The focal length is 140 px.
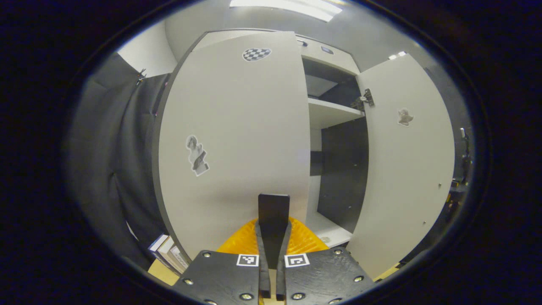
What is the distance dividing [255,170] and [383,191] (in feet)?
1.012

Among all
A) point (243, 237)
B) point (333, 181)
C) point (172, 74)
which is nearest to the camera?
point (243, 237)

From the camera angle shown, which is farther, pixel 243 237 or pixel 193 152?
pixel 193 152

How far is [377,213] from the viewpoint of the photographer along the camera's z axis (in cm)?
23.2

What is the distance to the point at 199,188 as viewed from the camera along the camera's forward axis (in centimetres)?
16.2

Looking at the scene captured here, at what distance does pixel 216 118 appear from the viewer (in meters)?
0.169

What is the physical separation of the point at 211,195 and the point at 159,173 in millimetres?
88

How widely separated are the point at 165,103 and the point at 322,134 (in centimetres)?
52.6

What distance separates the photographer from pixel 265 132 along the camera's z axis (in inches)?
7.21

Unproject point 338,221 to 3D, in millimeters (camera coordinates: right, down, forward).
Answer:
(252, 280, 394)

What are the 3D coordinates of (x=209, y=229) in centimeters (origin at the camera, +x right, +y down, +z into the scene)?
(-9.2, 13.1, 16.1)

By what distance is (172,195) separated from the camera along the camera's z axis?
0.152m

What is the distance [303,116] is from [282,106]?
0.037 m

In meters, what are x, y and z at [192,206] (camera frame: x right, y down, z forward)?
(-0.111, 0.085, 0.158)

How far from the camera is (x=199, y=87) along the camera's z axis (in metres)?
0.159

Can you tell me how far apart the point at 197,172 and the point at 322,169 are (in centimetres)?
47.7

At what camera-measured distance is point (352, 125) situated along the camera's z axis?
1.154 feet

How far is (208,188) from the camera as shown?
0.540 ft

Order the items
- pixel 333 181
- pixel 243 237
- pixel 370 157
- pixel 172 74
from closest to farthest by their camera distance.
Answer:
pixel 243 237
pixel 172 74
pixel 370 157
pixel 333 181

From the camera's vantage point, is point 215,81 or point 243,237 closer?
point 243,237

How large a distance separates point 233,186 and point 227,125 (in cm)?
9.3

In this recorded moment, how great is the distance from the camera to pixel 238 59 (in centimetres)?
16.8
